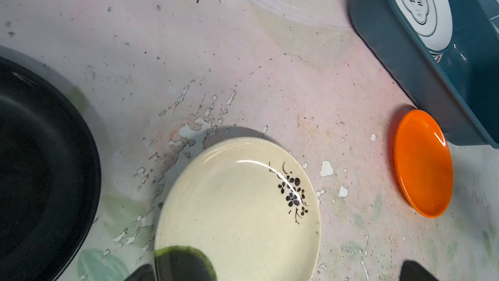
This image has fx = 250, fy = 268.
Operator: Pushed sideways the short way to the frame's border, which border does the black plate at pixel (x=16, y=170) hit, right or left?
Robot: left
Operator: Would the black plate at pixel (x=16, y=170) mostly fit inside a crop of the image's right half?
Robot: no
